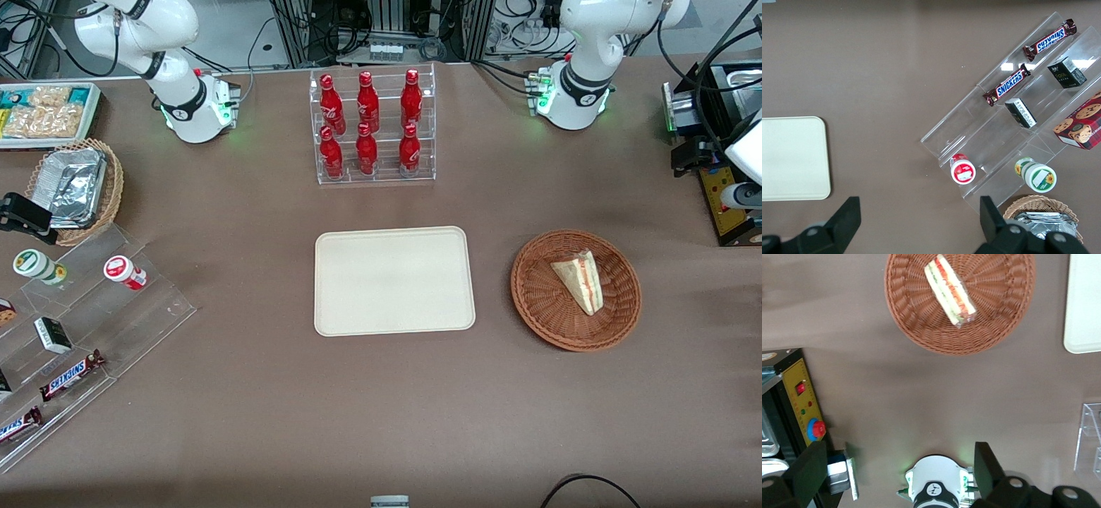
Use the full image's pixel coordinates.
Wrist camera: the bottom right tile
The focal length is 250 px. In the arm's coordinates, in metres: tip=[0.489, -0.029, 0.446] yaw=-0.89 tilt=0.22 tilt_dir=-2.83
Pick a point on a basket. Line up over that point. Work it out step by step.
Basket: pixel (907, 302)
Going straight down, the gripper lands at: (929, 317)
Offset right in the picture: about -0.049 m
Offset up in the picture: about 0.033 m
Picture right, in the arm's axes = (cos(yaw), sin(yaw)) = (cos(-0.89), sin(-0.89)) = (0.629, -0.777)
Picture up, in the arm's axes = (-sin(yaw), cos(yaw)) = (0.777, 0.629)
Move = offset right * picture right + offset up * picture up = -0.049 * (0.629, -0.777) + 0.033 * (0.777, 0.629) = (-0.005, 0.059) m
Target = tip + move = (0.489, -0.029) + (-0.005, 0.059) = (0.484, 0.030) m
Length of the move = sqrt((-0.005)^2 + 0.059^2) = 0.059 m
Lined up already (within 0.02 m)? 0.059 >= 0.02, so no
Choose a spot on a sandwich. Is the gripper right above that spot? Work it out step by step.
Sandwich: pixel (951, 289)
Going straight down, the gripper lands at: (929, 317)
Offset right in the picture: about 0.042 m
Offset up in the picture: about 0.069 m
Picture right, in the arm's axes = (cos(yaw), sin(yaw)) = (cos(-0.89), sin(-0.89)) = (0.629, -0.777)
Picture up, in the arm's axes = (-sin(yaw), cos(yaw)) = (0.777, 0.629)
Move = offset right * picture right + offset up * picture up = 0.042 * (0.629, -0.777) + 0.069 * (0.777, 0.629) = (0.080, 0.011) m
Target = tip + move = (0.489, -0.029) + (0.080, 0.011) = (0.569, -0.018) m
Length of the move = sqrt(0.080^2 + 0.011^2) = 0.081 m
Lined up (within 0.02 m)? 0.081 >= 0.02, so no
